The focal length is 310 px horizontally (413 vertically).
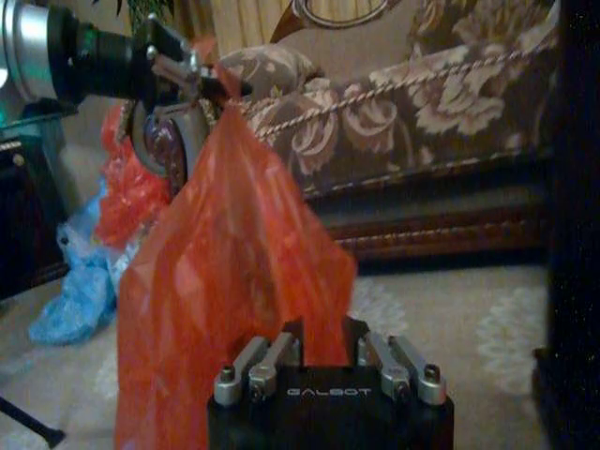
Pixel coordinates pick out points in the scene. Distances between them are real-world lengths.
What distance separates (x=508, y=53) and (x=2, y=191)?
2.541 meters

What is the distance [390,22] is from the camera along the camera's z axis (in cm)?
153.5

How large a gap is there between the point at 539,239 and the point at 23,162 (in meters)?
2.618

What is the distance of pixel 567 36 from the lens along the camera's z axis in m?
0.398

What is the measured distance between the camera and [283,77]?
1068 millimetres

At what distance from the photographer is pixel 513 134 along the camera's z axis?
675mm

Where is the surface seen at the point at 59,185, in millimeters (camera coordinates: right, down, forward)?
(-1715, -246, 2126)

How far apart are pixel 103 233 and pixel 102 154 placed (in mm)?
1214

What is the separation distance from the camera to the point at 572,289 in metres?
0.437

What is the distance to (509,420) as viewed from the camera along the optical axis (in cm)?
53.4

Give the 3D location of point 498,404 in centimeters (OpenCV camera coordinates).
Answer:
(36.3, 24.1, 56.2)

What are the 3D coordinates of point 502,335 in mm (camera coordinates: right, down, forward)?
(454, 177, 689)

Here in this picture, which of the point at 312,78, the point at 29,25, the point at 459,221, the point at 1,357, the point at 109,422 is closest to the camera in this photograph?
the point at 29,25

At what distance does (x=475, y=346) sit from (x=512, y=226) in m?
0.285

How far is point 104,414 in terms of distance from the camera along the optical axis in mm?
771

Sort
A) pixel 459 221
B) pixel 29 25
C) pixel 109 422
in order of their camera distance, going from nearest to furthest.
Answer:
1. pixel 29 25
2. pixel 109 422
3. pixel 459 221

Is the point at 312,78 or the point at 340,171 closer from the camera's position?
the point at 340,171

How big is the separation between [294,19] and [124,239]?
1263 millimetres

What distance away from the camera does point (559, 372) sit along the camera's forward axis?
46.8cm

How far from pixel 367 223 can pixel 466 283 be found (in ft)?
1.004

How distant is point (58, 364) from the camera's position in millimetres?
1008

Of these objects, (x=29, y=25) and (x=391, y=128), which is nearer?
(x=29, y=25)

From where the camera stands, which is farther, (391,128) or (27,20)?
(391,128)
